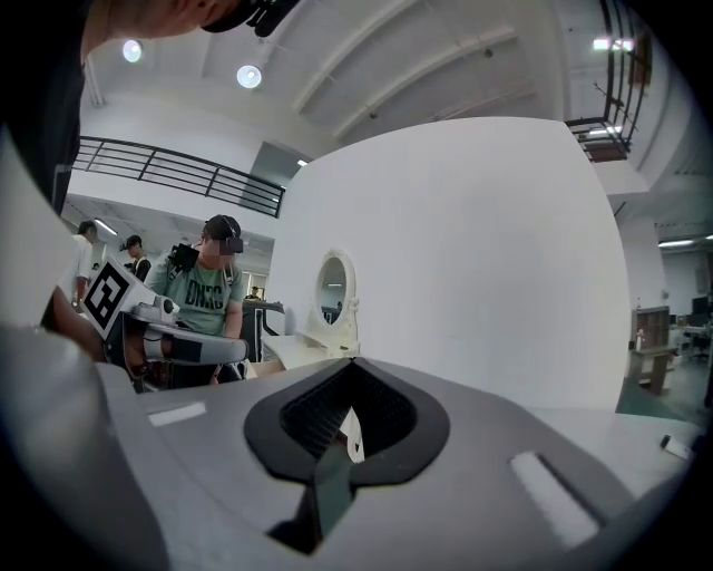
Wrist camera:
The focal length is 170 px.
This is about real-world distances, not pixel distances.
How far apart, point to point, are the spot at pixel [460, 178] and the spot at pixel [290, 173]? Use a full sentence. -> The distance separating the spot at pixel [460, 178] and the spot at pixel [290, 173] is roughly 475 cm.
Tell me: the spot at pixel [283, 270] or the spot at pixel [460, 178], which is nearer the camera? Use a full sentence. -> Weighing the spot at pixel [283, 270] against the spot at pixel [460, 178] for camera distance, the nearer is the spot at pixel [460, 178].
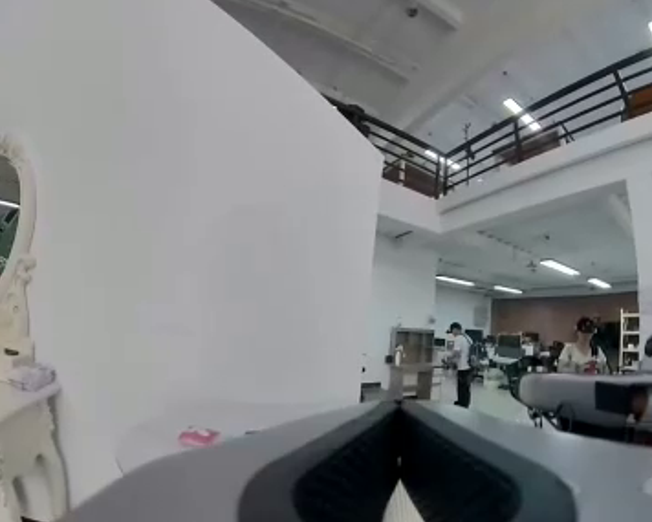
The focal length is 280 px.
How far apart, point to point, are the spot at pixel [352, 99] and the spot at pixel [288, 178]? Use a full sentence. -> The distance separating the spot at pixel [352, 99] and the spot at pixel [288, 178] is roughly 564 cm.
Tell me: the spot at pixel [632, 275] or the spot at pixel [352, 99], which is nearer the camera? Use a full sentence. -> Weighing the spot at pixel [632, 275] against the spot at pixel [352, 99] for camera distance, the nearer is the spot at pixel [632, 275].
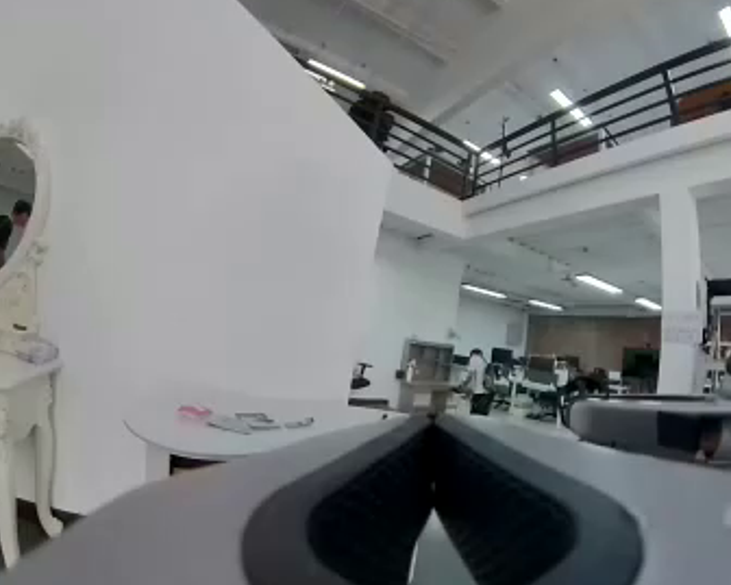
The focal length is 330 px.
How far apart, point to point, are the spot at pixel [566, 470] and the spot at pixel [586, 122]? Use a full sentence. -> The distance separating the spot at pixel [566, 470] and the spot at pixel [586, 122] is roughly 408 cm.
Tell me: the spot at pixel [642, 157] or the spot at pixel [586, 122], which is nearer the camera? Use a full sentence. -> Weighing the spot at pixel [642, 157] against the spot at pixel [586, 122] for camera distance, the nearer is the spot at pixel [642, 157].
